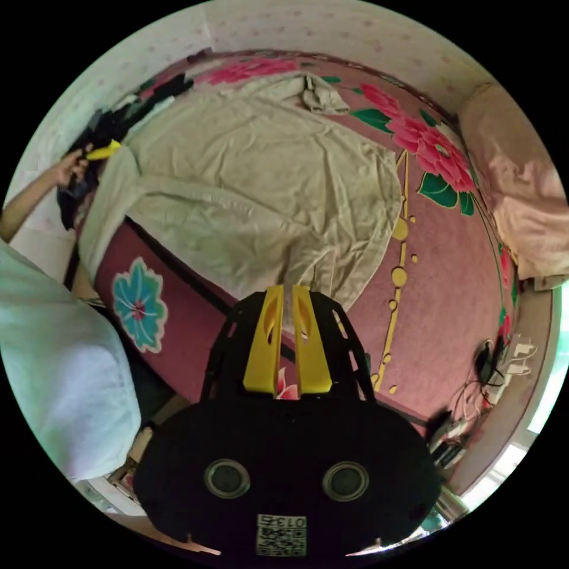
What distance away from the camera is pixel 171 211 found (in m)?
0.242

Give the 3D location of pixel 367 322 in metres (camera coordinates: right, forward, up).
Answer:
(0.129, 0.241, -0.049)

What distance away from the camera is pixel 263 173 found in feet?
0.822

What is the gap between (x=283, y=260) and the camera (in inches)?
9.18

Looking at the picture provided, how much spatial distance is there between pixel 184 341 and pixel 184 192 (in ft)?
0.879

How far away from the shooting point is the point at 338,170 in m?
0.254

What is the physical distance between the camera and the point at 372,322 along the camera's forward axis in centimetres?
24.1

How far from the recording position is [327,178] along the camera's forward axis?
9.92 inches

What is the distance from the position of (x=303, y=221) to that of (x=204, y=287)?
180 mm

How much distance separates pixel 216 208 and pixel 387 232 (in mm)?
279

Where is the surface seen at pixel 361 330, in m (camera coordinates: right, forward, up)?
(0.118, 0.241, -0.061)

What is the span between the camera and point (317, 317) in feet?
0.295

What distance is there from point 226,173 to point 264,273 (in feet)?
0.672

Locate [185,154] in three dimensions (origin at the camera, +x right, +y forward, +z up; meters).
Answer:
(-0.222, 0.254, 0.299)

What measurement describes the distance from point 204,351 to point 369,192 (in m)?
0.394

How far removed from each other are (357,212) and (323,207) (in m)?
0.054

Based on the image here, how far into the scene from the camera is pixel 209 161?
25.2cm

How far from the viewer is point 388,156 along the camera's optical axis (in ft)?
0.829
